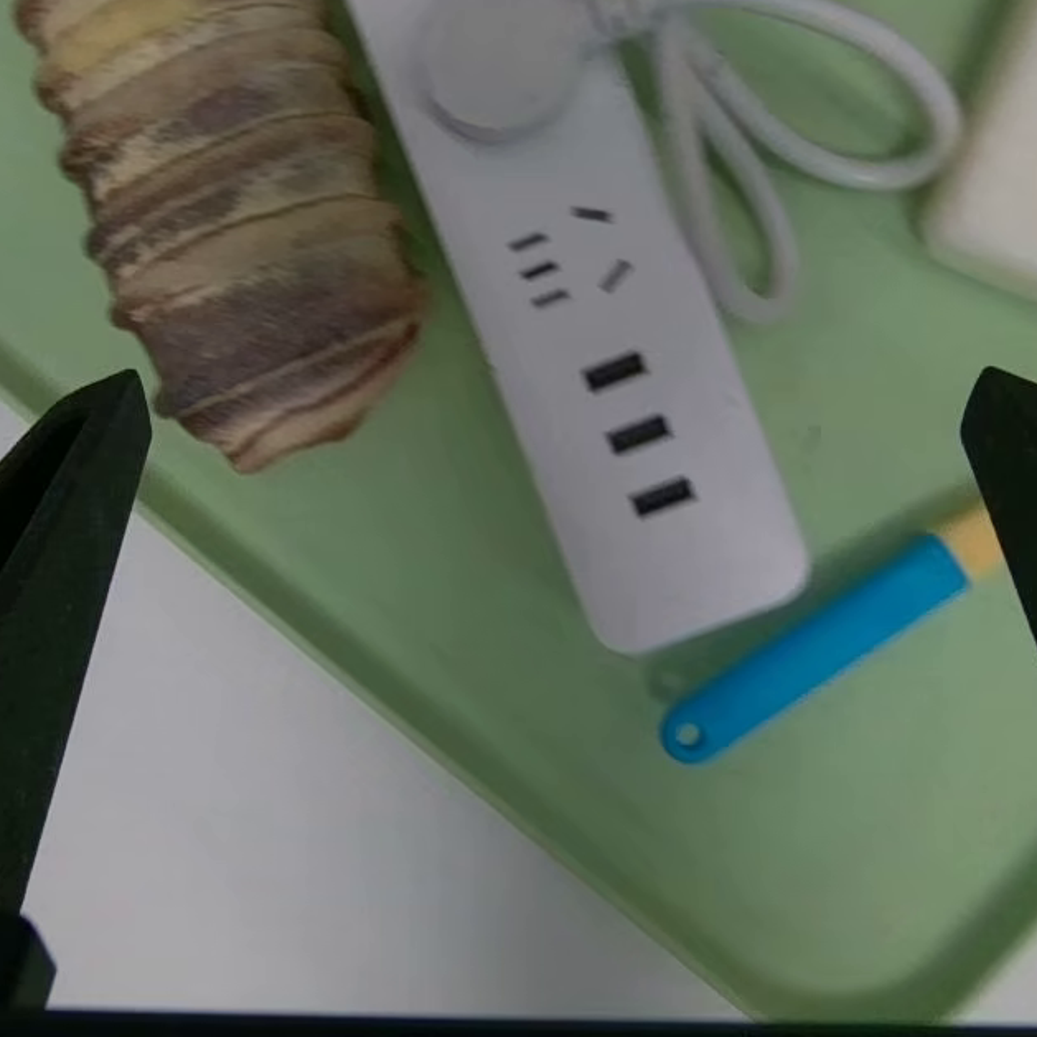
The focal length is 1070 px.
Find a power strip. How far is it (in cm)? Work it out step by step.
Pixel: (551, 210)
Edge pixels: (449, 261), (662, 178)
Span in the image = sqrt((662 - 449)**2 + (261 - 178)**2) = 229 px
Actual span ~ 4.7 cm
Distance from the camera = focal length * actual span / span in the image = 1070 * 4.7 / 229 = 22.0 cm
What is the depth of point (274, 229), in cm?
21.8
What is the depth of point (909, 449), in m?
0.249
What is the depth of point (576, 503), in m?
0.226
